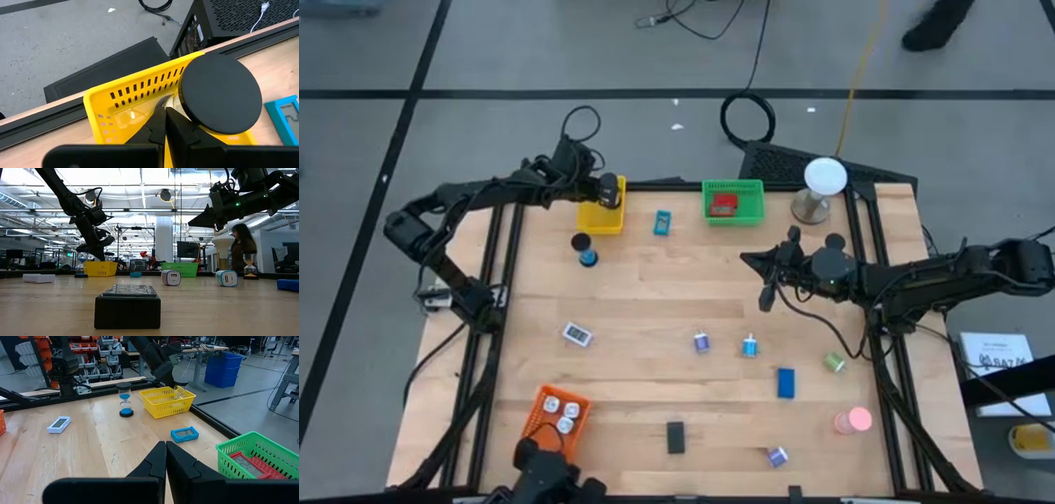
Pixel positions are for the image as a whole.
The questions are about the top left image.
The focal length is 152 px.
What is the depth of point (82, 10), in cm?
110.0
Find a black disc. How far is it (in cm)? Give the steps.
Location: (219, 95)
Opposite edges: (182, 76), (260, 111)
Apparent size = sqrt((260 - 182)^2 + (111 - 76)^2) = 85 px
Physical size: about 4.5 cm
Depth = focal length * physical size / apparent size = 152 * 4.5 / 85 = 8.0 cm
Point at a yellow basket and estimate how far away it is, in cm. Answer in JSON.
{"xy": [135, 89], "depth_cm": 14.3}
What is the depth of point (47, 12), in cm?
106.2
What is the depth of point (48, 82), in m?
0.909
